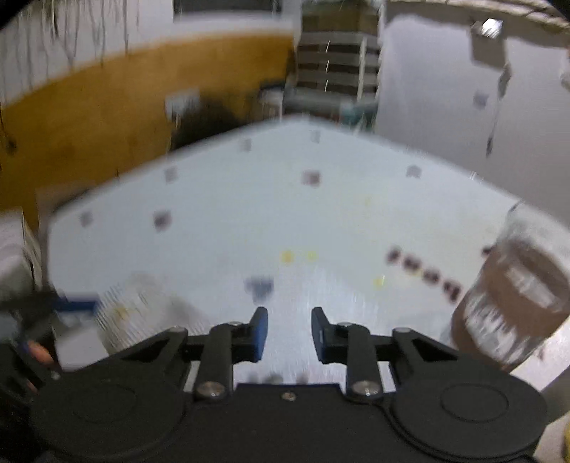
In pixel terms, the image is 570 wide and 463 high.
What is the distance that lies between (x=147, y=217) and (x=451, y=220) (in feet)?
1.448

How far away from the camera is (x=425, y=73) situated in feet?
2.705

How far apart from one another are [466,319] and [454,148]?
1.060 metres

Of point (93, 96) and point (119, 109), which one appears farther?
point (119, 109)

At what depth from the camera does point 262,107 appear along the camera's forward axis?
3.628 feet

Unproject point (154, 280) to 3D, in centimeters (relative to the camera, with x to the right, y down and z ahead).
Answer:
(-14.8, 3.6, 25.9)

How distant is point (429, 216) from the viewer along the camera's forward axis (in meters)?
0.333

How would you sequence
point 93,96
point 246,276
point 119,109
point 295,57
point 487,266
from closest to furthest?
point 487,266, point 246,276, point 93,96, point 119,109, point 295,57

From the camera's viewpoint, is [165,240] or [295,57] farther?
[295,57]

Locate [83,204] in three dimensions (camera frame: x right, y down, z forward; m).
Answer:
(-0.416, -0.087, 0.406)

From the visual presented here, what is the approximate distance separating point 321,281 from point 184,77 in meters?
1.120

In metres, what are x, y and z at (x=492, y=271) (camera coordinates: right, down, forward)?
(0.126, 0.015, 0.129)

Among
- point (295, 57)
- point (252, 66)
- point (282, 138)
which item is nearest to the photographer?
point (282, 138)

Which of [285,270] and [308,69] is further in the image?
[308,69]

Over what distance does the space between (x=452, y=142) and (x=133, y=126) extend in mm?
1335

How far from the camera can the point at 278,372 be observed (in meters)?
0.187

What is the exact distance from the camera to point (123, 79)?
728mm

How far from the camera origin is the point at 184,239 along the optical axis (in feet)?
1.016

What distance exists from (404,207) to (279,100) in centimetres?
99.1

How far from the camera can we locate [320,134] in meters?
0.589

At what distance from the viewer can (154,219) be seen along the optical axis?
1.135ft

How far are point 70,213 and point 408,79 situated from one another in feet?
4.124

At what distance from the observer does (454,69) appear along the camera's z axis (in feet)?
2.358
